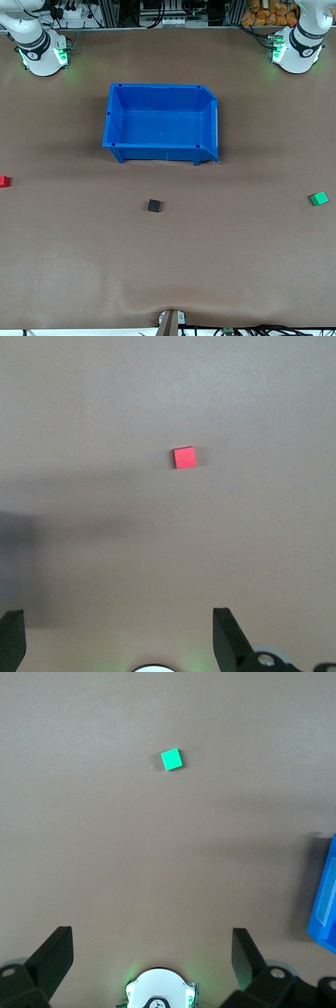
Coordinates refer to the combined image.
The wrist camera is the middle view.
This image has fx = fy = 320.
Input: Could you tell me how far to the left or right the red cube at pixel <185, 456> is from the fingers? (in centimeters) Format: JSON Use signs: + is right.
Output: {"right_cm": 9.5}
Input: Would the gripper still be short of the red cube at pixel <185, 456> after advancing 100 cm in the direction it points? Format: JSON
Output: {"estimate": false}
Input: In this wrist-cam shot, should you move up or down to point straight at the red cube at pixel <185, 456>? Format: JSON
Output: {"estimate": "up"}
